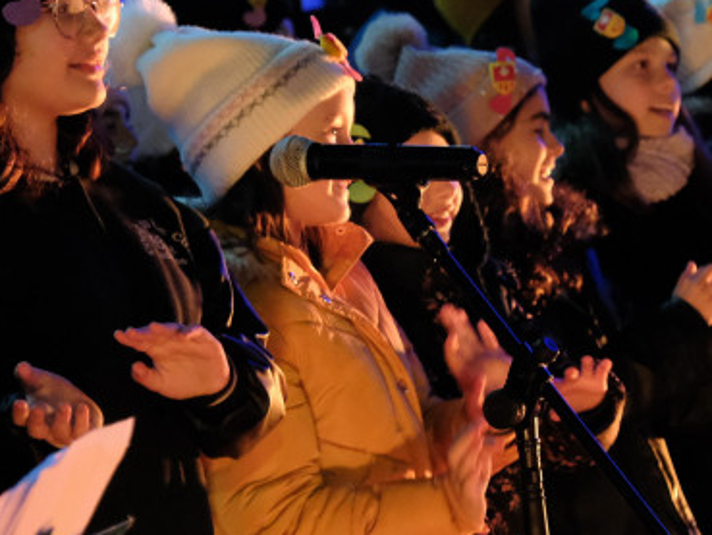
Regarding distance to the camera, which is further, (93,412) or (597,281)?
(597,281)

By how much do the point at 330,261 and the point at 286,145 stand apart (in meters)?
0.45

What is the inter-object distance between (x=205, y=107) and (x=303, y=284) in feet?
1.02

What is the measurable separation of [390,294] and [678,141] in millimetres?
945

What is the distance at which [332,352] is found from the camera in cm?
279

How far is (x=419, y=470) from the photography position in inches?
113

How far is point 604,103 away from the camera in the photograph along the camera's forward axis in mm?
3910

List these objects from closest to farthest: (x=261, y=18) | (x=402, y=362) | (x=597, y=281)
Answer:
(x=402, y=362), (x=597, y=281), (x=261, y=18)

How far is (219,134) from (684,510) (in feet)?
3.67

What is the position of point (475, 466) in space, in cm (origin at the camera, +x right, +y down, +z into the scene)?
(16, 27, 260)

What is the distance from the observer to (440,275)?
130 inches

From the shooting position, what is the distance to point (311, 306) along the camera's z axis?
111 inches

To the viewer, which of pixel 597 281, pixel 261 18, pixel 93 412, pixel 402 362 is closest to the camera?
pixel 93 412

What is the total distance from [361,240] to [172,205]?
0.33 m

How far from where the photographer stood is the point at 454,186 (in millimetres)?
3243

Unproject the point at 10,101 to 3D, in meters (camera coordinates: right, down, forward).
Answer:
(-0.48, -0.23, 2.73)

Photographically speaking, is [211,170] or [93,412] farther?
[211,170]

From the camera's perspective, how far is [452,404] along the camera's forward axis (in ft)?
9.59

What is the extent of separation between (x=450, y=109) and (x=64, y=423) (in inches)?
60.5

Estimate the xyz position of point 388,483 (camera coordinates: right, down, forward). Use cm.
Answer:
(5, 30, 269)

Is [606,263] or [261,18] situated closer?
[606,263]

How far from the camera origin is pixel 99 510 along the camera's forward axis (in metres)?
2.62

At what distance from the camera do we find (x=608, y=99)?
3.90 meters
